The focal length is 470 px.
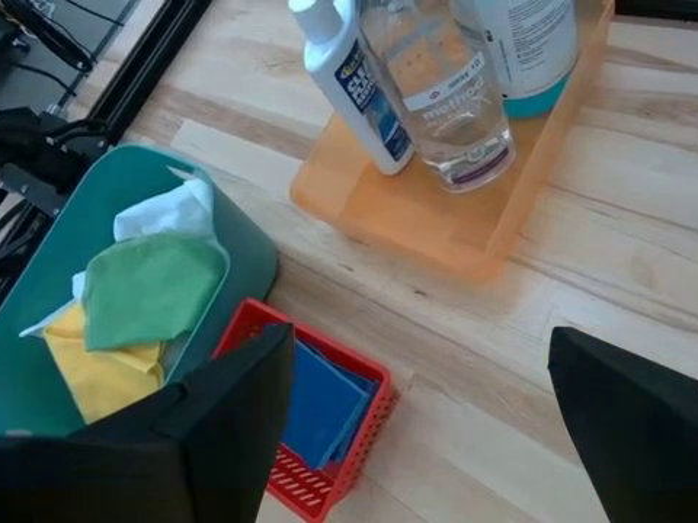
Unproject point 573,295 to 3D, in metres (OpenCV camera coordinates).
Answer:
(0.167, 0.025, 0.340)

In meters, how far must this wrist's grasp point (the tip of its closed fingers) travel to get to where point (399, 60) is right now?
0.230

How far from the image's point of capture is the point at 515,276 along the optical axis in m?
0.365

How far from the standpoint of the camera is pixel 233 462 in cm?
7.5

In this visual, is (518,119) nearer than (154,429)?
No

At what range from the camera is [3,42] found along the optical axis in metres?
3.061

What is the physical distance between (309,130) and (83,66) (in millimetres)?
1210

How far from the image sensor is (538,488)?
0.307 m

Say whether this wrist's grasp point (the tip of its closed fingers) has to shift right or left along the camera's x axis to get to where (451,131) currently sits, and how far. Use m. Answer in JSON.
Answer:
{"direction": "right", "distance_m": 0.056}

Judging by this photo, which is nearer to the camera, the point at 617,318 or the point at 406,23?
the point at 406,23

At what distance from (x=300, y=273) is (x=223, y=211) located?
10.6 cm

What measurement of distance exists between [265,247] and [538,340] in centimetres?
25.4

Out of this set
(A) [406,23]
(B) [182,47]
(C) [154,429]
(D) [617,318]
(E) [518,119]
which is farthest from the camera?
(B) [182,47]

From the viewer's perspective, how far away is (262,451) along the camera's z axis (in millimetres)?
87

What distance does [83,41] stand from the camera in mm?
2911

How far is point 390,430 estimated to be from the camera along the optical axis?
1.201ft

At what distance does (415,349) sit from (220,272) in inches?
7.24

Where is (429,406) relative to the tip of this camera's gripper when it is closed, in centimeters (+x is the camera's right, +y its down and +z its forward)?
(4.5, 9.2, 25.1)

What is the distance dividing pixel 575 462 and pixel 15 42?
12.667ft

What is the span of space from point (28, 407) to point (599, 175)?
536 millimetres

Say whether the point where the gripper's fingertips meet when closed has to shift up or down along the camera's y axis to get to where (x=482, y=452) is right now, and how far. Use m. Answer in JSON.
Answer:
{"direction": "down", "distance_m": 0.117}

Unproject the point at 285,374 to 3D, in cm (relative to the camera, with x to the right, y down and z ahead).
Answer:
(-1.3, 2.3, 9.9)

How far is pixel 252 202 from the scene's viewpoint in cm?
52.5

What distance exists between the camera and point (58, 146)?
65.5 cm

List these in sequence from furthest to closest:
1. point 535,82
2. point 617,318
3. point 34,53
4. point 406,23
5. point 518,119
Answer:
1. point 34,53
2. point 518,119
3. point 535,82
4. point 617,318
5. point 406,23

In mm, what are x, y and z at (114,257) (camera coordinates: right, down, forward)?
(-213, -3, 442)

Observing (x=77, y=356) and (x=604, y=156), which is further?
(x=77, y=356)
